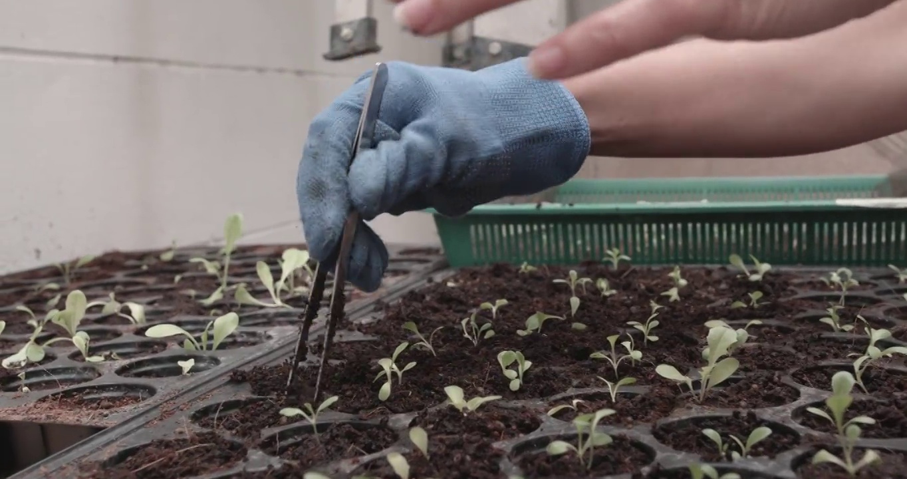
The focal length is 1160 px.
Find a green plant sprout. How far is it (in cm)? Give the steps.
Location: (202, 341)
Edge pixels: (146, 336), (239, 324)
Apparent span = √((239 - 146)² + (336 - 324)²) = 94 px
Physical span ≈ 4.3 cm
Depth = focal length × physical span / apparent span = 1160 × 4.3 / 94 = 53.1 cm
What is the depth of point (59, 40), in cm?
77.0
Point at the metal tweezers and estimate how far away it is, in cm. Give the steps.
Location: (344, 247)
Edge pixels: (314, 403), (382, 65)
Apparent span = √((382 - 314)² + (403 - 65)²) = 345 px
Physical span ≈ 14.1 cm
Depth = focal length × physical span / apparent span = 1160 × 14.1 / 345 = 47.4 cm
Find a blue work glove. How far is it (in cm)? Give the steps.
Location: (435, 154)
Edge pixels: (298, 199), (576, 102)
Apparent span = √((576 - 298)² + (199 - 102)²) = 294 px
Physical span ≈ 13.3 cm
Depth = focal length × physical span / apparent span = 1160 × 13.3 / 294 = 52.5 cm
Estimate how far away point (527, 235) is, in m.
0.746
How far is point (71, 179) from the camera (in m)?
0.789
